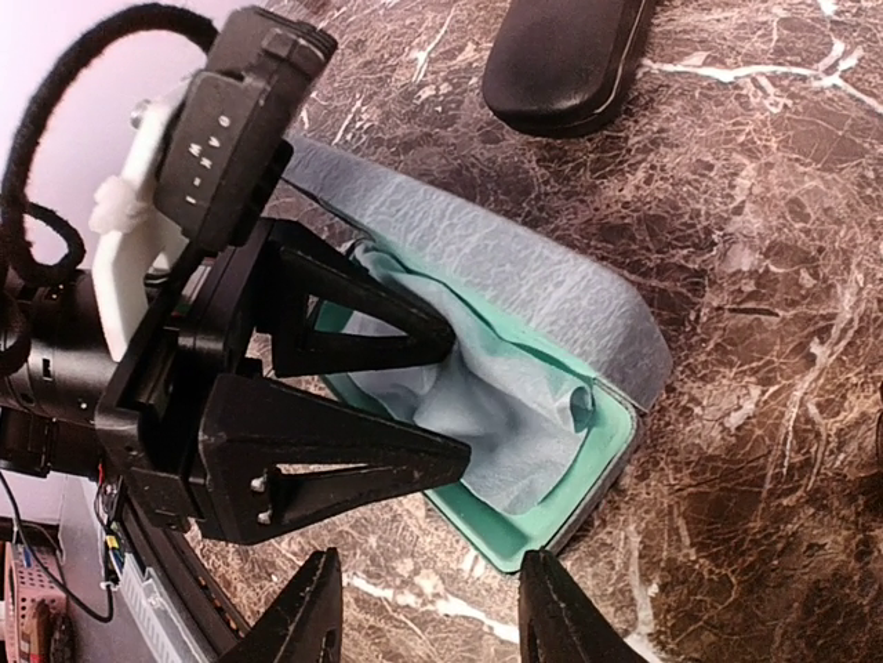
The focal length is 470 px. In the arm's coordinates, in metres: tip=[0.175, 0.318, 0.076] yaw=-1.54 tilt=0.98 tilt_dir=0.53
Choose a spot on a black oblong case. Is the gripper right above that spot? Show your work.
Black oblong case: at (566, 55)
Going straight down, the gripper lands at: (549, 546)
Gap right in the image ≈ 0.041 m
Gap up in the image ≈ 0.175 m
Image right, in the arm's axes = (cos(yaw), sin(yaw)) = (cos(-1.54), sin(-1.54)) = (0.031, -1.000)
Image up, in the arm's axes = (-sin(yaw), cos(yaw)) = (1.000, 0.031)
Move = gap right × image right + gap up × image up = 0.041 × (0.031, -1.000) + 0.175 × (1.000, 0.031) = (0.176, -0.036) m
Target = tip + move = (0.175, 0.318) + (0.176, -0.036) = (0.351, 0.282) m
Length of the move = √(0.176² + (-0.036)²) = 0.180 m
Lined up (within 0.02 m)? 0.180 ≥ 0.02, so no
